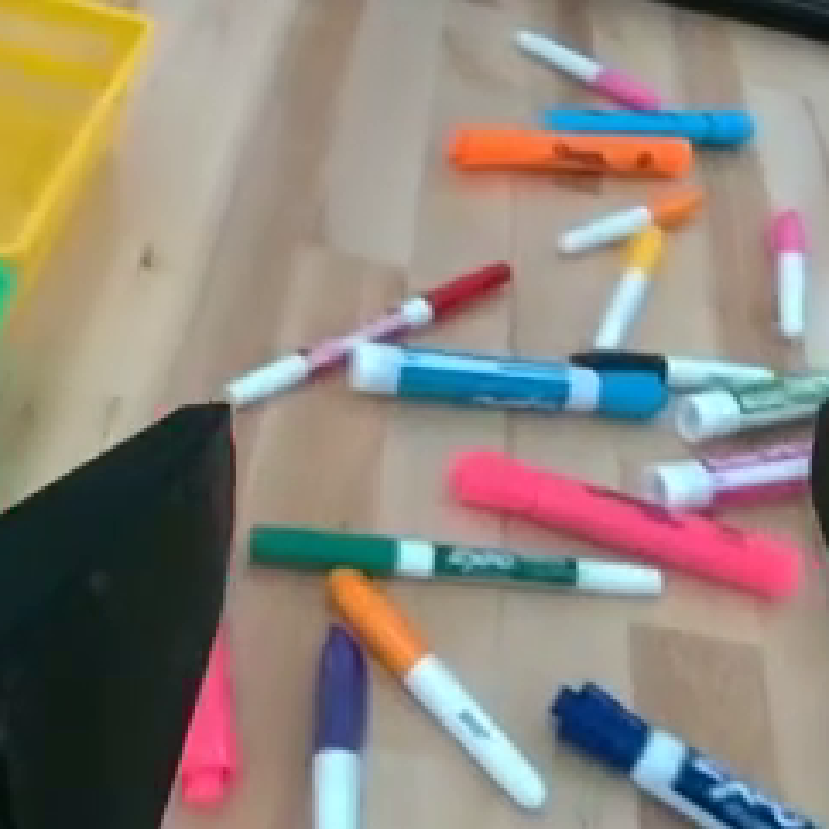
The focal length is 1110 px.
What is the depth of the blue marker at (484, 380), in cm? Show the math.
Real span ≈ 12.2 cm
Endpoints: (349, 366), (666, 400)
Span in pixels = √((666 - 349)² + (400 - 366)²) = 319 px
Distance from the camera = focal length · real span / span in pixels = 1110 · 12.2 / 319 = 42.5 cm
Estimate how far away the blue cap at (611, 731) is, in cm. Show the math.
Real span ≈ 2.8 cm
Endpoints: (557, 700), (643, 750)
Span in pixels = √((643 - 557)² + (750 - 700)²) = 99 px
Distance from the camera = focal length · real span / span in pixels = 1110 · 2.8 / 99 = 31.4 cm
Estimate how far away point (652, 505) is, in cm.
38.2
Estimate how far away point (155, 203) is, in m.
0.461
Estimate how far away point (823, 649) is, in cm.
37.2
